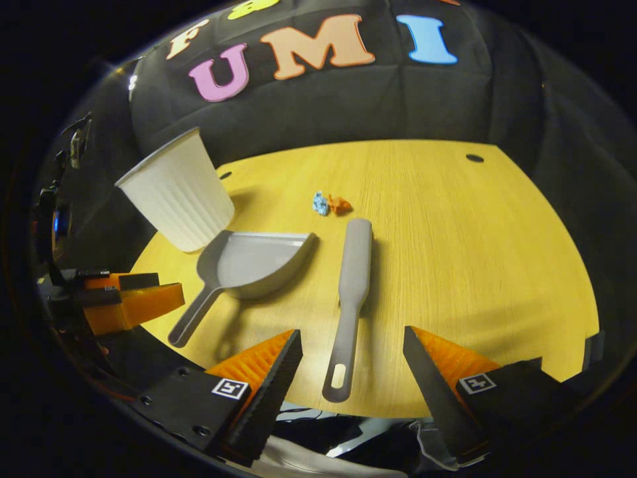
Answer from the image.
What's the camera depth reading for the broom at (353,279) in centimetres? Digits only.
19.1
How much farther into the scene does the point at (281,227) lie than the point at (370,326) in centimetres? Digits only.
16.4
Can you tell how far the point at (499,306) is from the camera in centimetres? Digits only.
17.0
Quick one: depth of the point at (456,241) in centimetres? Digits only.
25.5
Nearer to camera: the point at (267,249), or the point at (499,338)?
point at (499,338)
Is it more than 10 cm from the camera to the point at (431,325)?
Yes.
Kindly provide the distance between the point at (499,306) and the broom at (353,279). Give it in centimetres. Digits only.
17.7
